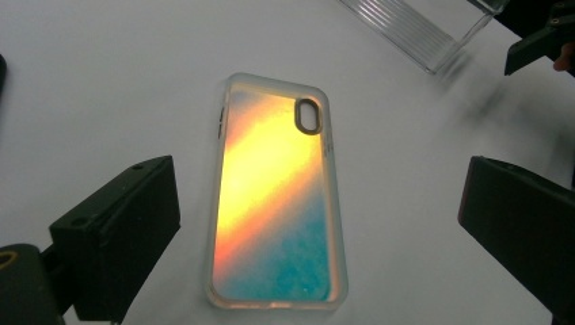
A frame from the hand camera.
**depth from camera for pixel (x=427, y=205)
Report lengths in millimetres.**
About 212 mm from the camera.

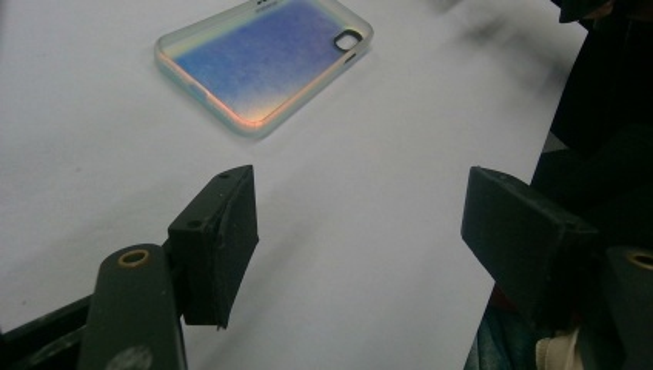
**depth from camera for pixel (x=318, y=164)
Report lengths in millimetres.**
About 187 mm from the camera.

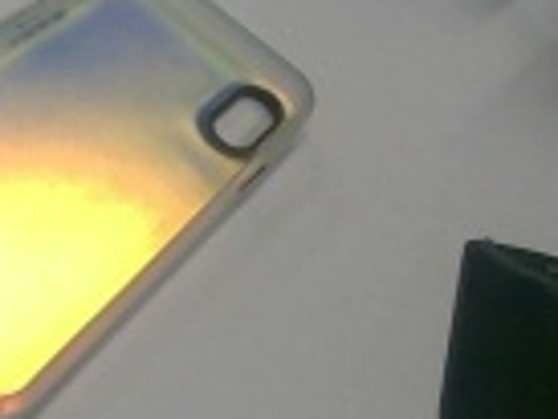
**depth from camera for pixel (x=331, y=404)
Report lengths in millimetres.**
About 219 mm from the camera.

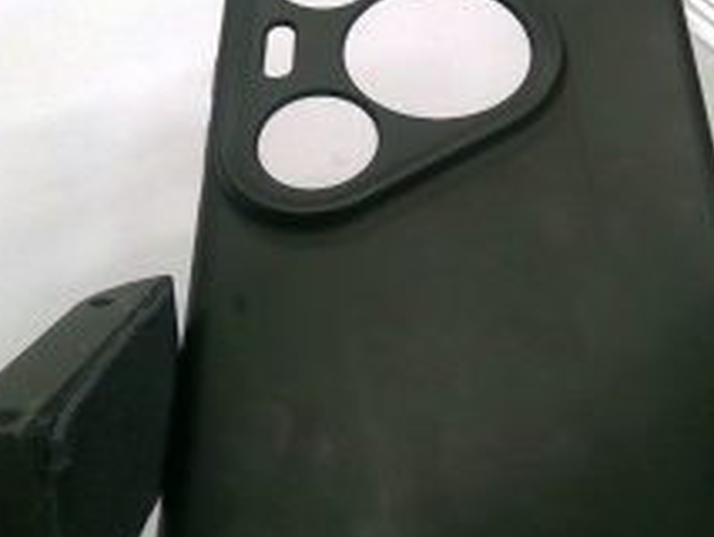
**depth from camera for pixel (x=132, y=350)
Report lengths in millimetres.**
About 81 mm from the camera.

